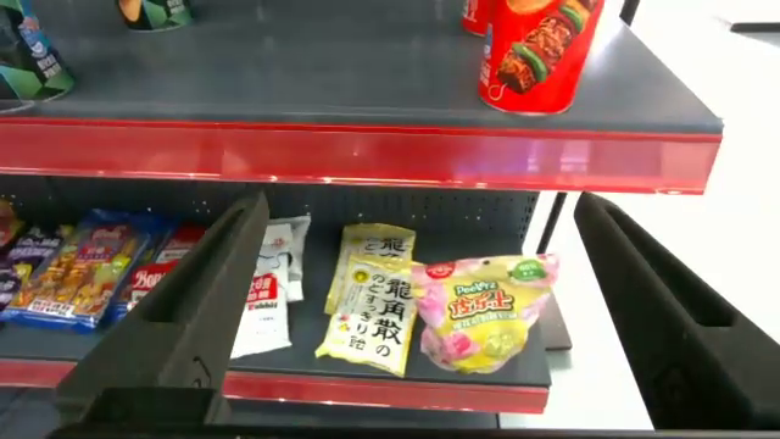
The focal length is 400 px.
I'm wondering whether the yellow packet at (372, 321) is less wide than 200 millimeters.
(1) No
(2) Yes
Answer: (2)
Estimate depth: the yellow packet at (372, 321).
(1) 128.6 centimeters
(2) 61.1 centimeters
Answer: (2)
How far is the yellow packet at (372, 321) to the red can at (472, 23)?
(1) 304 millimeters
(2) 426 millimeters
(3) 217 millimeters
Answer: (2)
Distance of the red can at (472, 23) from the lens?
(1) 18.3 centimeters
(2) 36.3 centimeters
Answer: (2)
